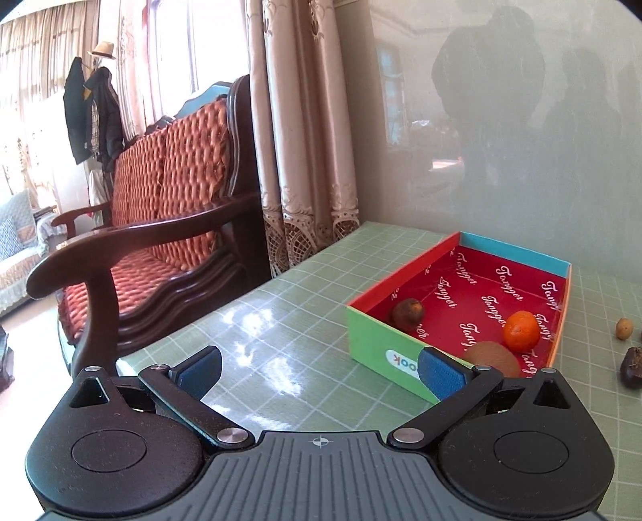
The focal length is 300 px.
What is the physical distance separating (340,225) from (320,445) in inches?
24.51

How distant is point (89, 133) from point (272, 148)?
1827 millimetres

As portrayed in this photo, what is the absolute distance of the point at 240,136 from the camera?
0.673 metres

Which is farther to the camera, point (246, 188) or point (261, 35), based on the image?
point (246, 188)

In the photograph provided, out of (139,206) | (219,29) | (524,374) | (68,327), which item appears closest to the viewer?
(524,374)

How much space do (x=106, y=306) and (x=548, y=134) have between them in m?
0.899

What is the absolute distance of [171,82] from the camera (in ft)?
3.961

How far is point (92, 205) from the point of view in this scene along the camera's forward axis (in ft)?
5.489

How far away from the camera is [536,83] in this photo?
339 millimetres

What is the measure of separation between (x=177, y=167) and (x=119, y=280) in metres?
0.427

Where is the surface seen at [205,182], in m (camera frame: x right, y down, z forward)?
(-0.321, -0.261, 0.758)

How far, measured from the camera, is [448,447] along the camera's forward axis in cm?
5.4

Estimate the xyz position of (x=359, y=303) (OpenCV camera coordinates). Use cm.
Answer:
(3.3, 2.3, 25.8)

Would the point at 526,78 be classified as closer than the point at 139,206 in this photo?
Yes

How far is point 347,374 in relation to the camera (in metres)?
0.258

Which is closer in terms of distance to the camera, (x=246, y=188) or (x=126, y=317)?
(x=126, y=317)

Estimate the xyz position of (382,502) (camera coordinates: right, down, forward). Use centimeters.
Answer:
(1.1, 4.0, 4.1)

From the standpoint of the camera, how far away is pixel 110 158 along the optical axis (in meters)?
1.536

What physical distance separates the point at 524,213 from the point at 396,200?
0.280 metres

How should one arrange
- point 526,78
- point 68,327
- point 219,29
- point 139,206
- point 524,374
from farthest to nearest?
1. point 139,206
2. point 219,29
3. point 68,327
4. point 526,78
5. point 524,374

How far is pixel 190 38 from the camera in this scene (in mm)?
978

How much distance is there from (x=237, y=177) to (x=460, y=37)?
23.87 inches

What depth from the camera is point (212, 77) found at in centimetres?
101.0
